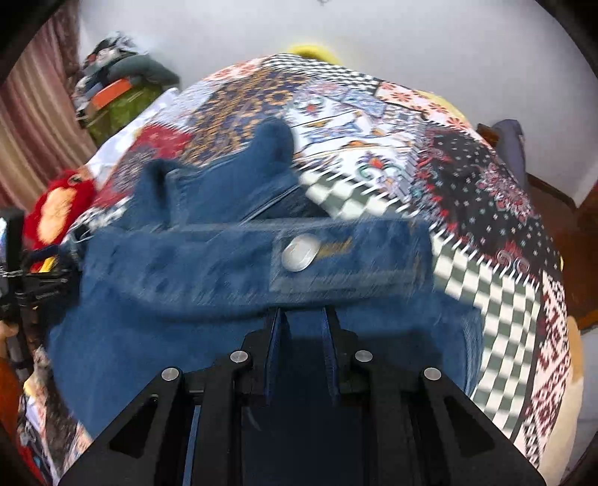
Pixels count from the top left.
**Question:** Of the spot at (222,351) and the spot at (301,206), which has the smaller depth?
**Answer:** The spot at (222,351) is closer to the camera.

**Question:** Checking: how far is the spot at (222,351) from the spot at (226,362) in millimetres?
**Answer:** Around 47 millimetres.

**Question:** How far is it from the spot at (413,126) over to the spot at (301,206) in millimetres?
**Answer:** That's roughly 286 millimetres.

**Question:** Is the spot at (226,362) at less than 34 millimetres from the camera? True or false?
**Answer:** False

**Question:** If I'm looking through this camera, how far away is the spot at (216,397) in millimetres?
**Answer:** I'd say 54 millimetres.

**Question:** Can you tell how far the spot at (220,116) is from the camera in millimetres?
**Answer:** It's roughly 327 millimetres from the lens.

**Question:** Depth reading at the spot at (453,320) in millimetres?
**Answer:** About 116 millimetres from the camera.

